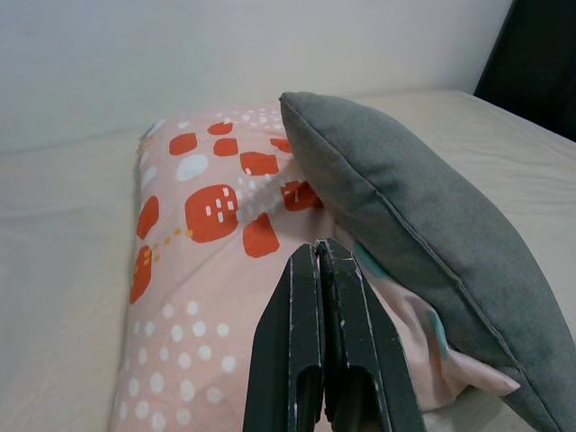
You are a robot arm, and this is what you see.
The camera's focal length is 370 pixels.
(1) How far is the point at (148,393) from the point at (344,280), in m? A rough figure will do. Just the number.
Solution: 0.30
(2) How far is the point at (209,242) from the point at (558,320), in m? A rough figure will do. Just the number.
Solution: 0.35
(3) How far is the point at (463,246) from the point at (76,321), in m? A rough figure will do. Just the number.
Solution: 0.48
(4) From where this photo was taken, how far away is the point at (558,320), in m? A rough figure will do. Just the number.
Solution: 0.34
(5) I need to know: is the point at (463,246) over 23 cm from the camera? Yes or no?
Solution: yes
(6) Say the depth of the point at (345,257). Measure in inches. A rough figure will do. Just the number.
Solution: 4
